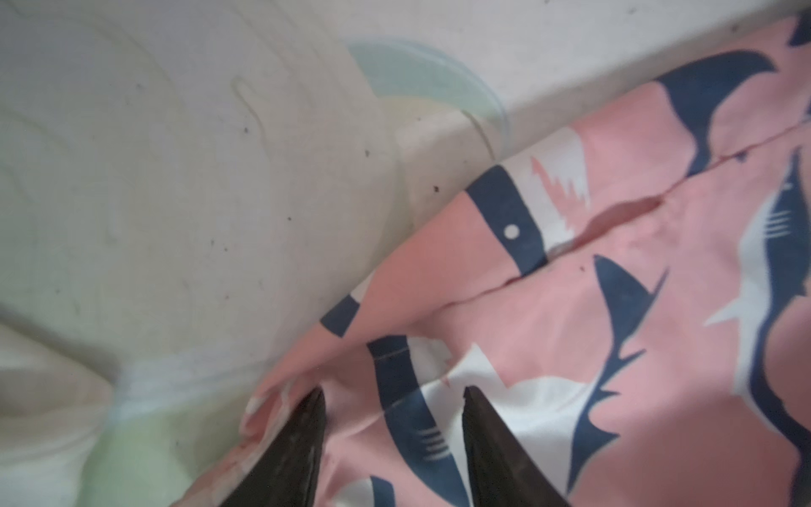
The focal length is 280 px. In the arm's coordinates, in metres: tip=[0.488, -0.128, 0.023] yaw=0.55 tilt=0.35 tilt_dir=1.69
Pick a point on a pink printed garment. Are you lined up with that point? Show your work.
Pink printed garment: pixel (601, 287)
Where the gripper would land: (393, 409)
Error right in the image: about 0.073 m
Error up in the image: about 0.036 m
Image right, in the arm's axes = (cos(yaw), sin(yaw)) = (cos(0.55), sin(0.55)) = (0.853, 0.523)
Image up, in the arm's axes = (-sin(yaw), cos(yaw)) = (-0.523, 0.853)
Move = error right * image right + error up * image up = 0.073 * (0.853, 0.523) + 0.036 * (-0.523, 0.853) = (0.043, 0.069) m
Target = tip + move = (0.488, -0.128) + (0.043, 0.069) = (0.531, -0.059) m
Length of the move = sqrt(0.043^2 + 0.069^2) = 0.081 m
Lined up (within 0.02 m)? 0.081 >= 0.02, so no
